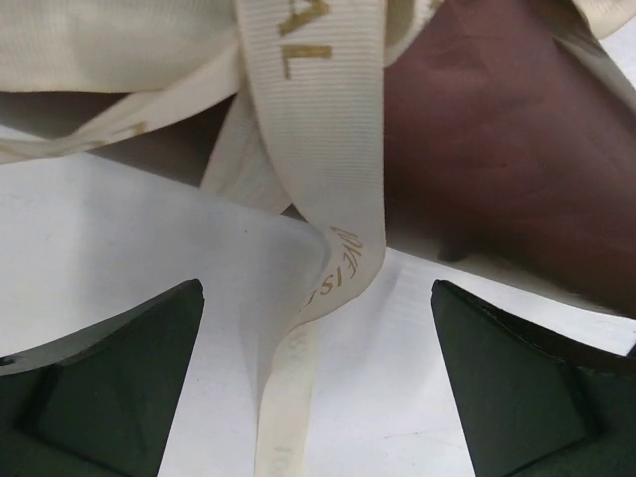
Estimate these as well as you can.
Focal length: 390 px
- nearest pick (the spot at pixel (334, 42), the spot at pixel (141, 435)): the spot at pixel (334, 42)
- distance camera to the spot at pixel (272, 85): 2.9 in
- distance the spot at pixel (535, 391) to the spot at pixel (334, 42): 3.0 in
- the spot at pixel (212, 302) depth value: 6.8 in
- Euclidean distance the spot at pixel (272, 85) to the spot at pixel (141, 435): 3.6 in
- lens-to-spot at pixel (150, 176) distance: 5.9 in
